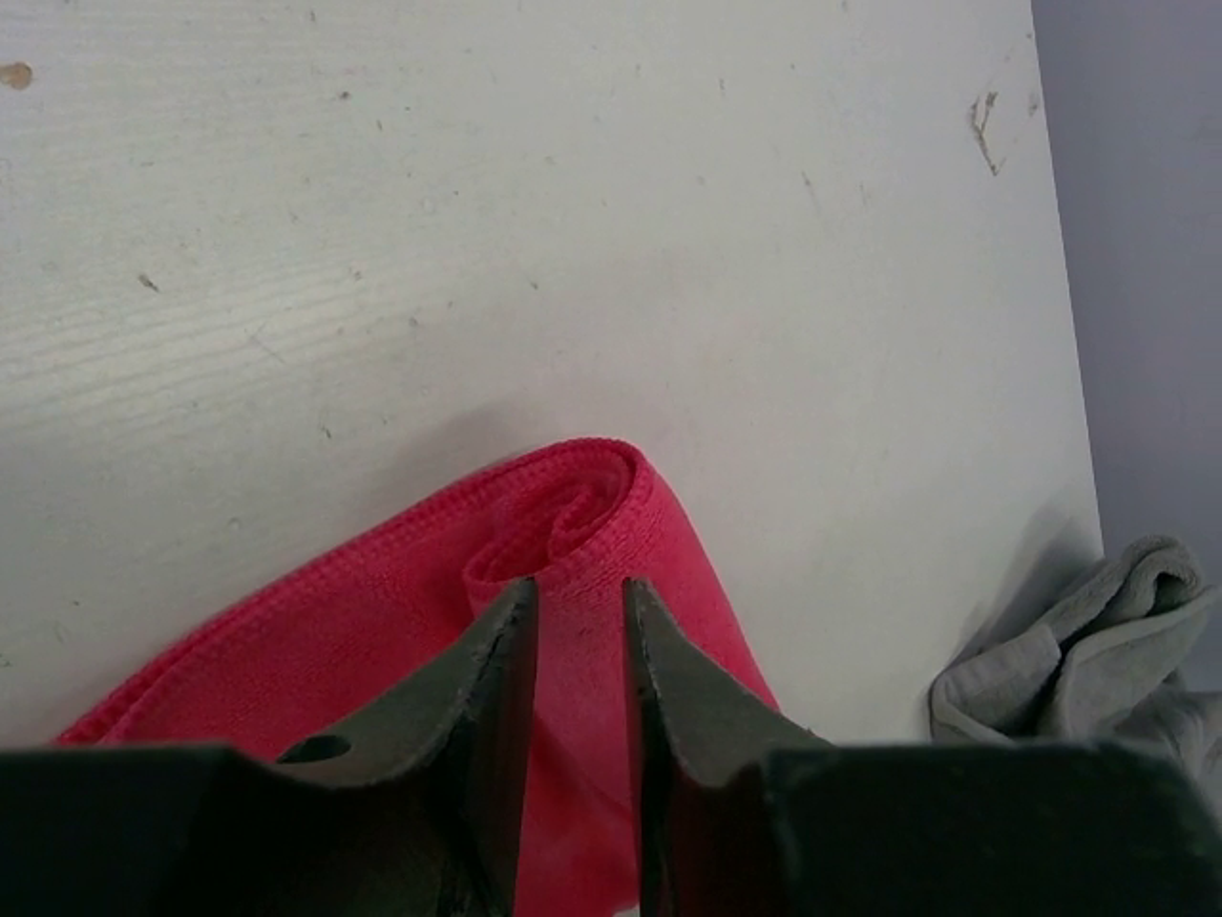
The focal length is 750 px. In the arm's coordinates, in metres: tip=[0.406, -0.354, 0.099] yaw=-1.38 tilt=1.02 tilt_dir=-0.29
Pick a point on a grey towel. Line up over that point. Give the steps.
Grey towel: pixel (1089, 673)
Spot straight below the gripper: (427, 554)
Error right in the image ≈ 0.384 m
Error up in the image ≈ -0.090 m
Image right, in the arm's axes = (cos(yaw), sin(yaw)) = (cos(-1.38), sin(-1.38)) = (0.190, -0.982)
Image up, in the arm's axes = (-sin(yaw), cos(yaw)) = (0.982, 0.190)
Move = error right × image right + error up × image up = 0.384 × (0.190, -0.982) + (-0.090) × (0.982, 0.190) = (-0.015, -0.394) m
Target = tip + move = (0.406, -0.354) + (-0.015, -0.394) = (0.391, -0.748) m
Length of the move = √((-0.015)² + (-0.394)²) = 0.394 m
Lined up already (within 0.02 m)? 0.394 ≥ 0.02, so no
